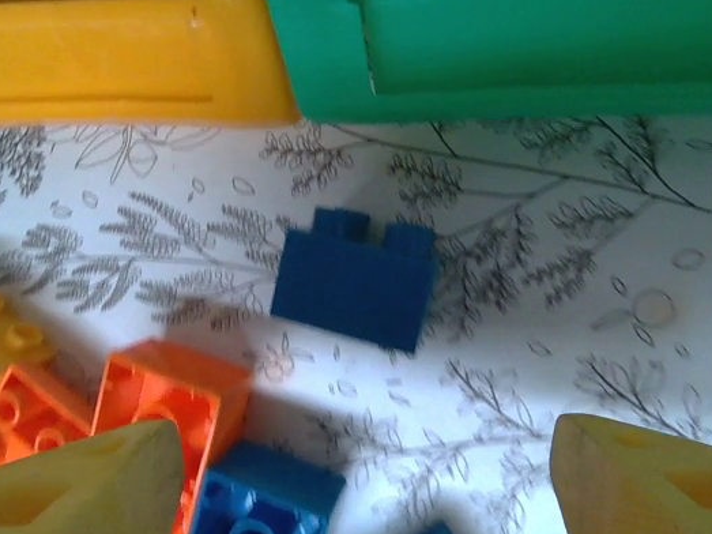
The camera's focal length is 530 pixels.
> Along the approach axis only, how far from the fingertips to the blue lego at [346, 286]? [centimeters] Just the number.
2.4
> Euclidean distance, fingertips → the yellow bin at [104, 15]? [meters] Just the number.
0.092
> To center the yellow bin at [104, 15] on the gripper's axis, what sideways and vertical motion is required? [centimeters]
4.9 left, 6.8 up
